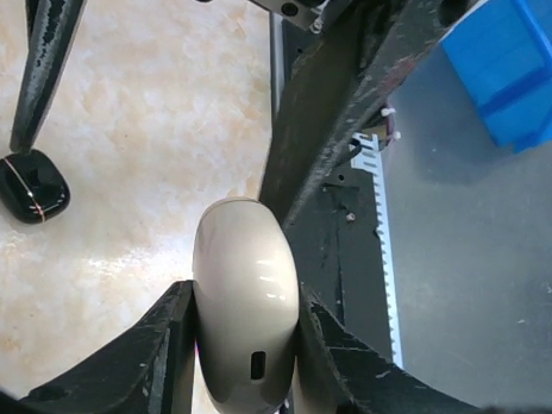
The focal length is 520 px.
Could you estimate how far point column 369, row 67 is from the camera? 5.3 inches
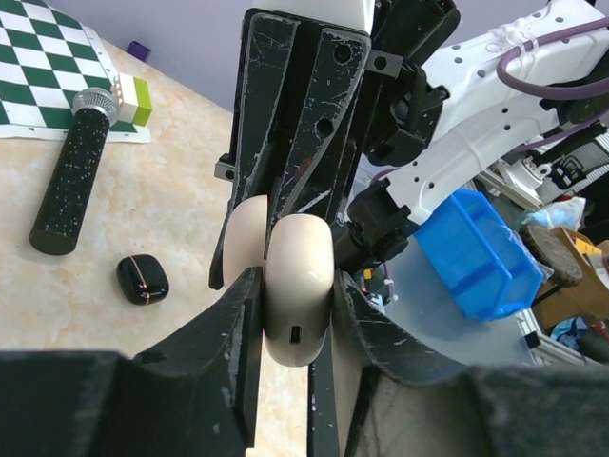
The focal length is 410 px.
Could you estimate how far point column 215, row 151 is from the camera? 24.8 inches
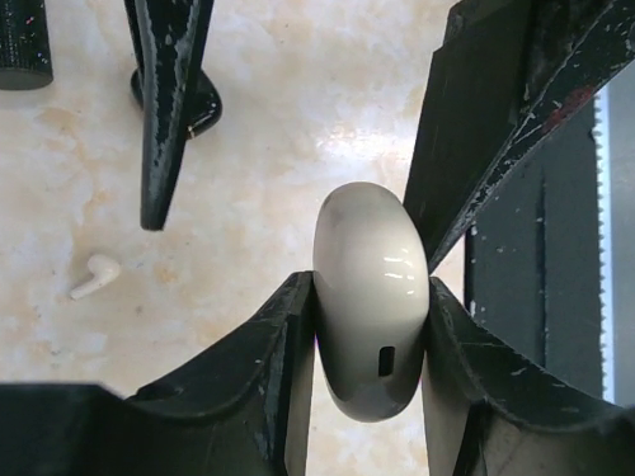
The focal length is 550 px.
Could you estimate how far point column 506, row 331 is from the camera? 15.8 inches
